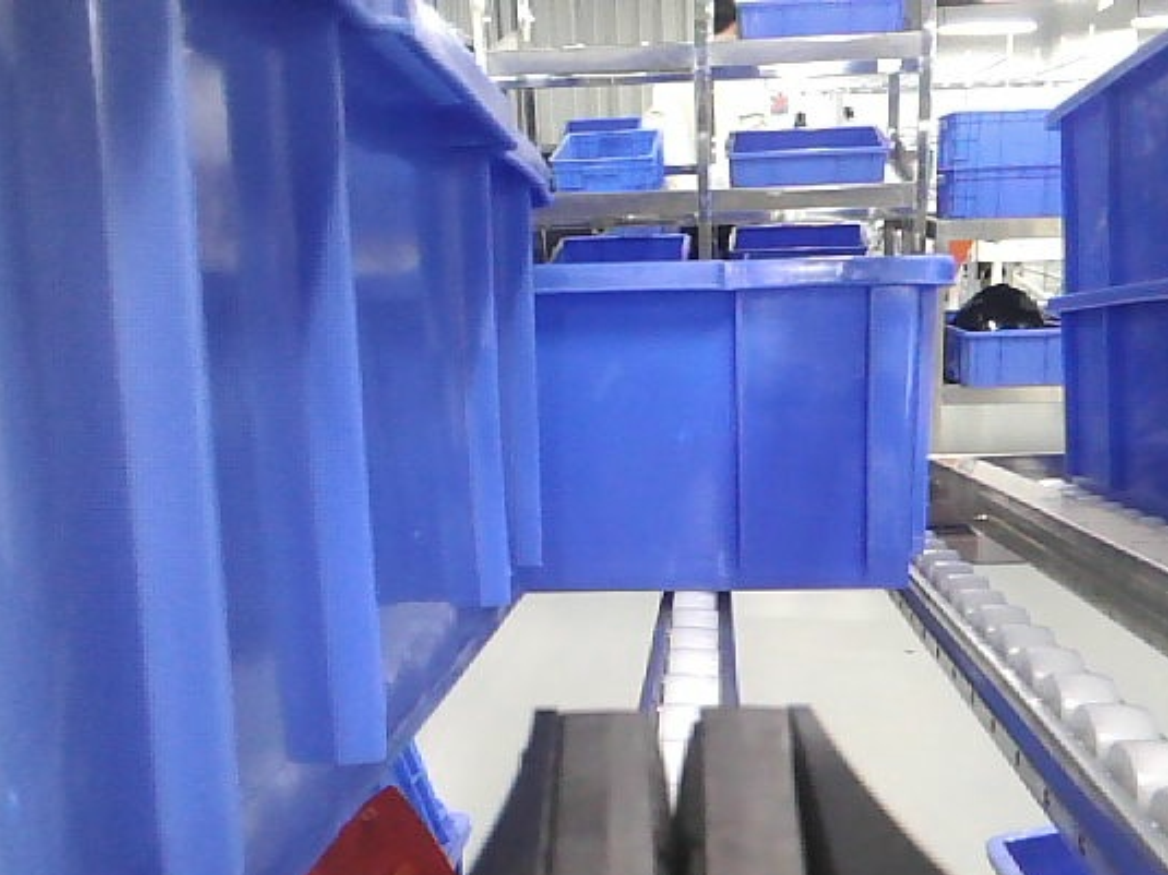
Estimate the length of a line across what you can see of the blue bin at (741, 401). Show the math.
Real span ≈ 17.2 cm
Edges: (741, 262), (741, 588)
Span in the image = 588 - 262 = 326 px
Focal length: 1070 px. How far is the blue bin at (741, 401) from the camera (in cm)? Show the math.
Distance = focal length × real span / span in the image = 1070 × 17.2 / 326 = 56.5 cm
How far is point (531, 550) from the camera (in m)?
0.51
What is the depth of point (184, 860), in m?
0.18
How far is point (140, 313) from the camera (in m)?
0.16
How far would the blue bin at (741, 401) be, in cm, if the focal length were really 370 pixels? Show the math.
Distance = focal length × real span / span in the image = 370 × 17.2 / 326 = 19.5 cm
